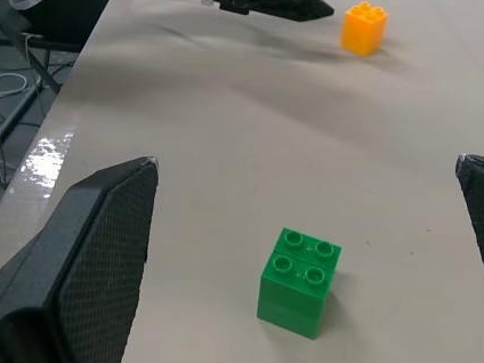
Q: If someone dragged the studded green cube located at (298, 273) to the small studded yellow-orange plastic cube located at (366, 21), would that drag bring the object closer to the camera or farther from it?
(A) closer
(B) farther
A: (B) farther
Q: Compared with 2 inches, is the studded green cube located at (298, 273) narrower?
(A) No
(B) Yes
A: (B) Yes
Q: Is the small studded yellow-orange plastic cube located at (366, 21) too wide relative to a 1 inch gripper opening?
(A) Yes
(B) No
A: (A) Yes
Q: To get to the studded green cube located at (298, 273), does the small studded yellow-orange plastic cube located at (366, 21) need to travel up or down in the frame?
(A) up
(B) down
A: (B) down
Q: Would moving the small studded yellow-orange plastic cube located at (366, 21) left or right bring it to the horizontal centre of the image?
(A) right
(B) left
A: (B) left
